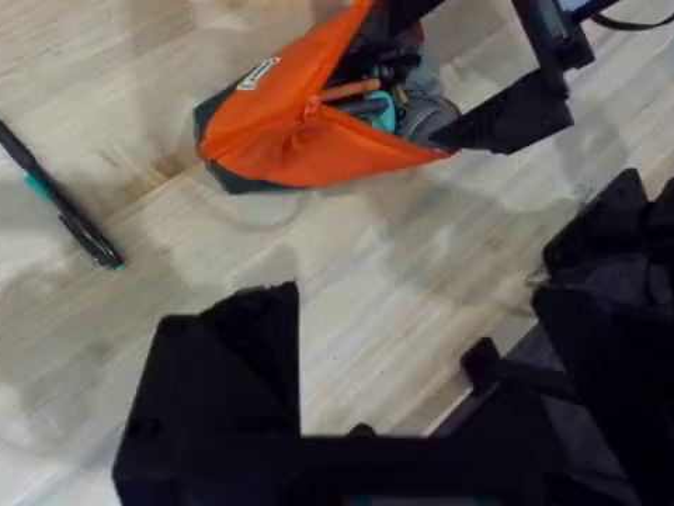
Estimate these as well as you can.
Q1. How far is the surface at (x=260, y=113) from me, looking through this camera?
A1. 0.354 m

Q2. Need to know how much deeper the surface at (x=445, y=114) is than the surface at (x=141, y=163).
A2. 0.069 m

Q3. From the camera, how far is the surface at (x=598, y=93)?
A3. 0.672 m

Q4. Quick one: depth of the surface at (x=289, y=72)?
A4. 0.361 m

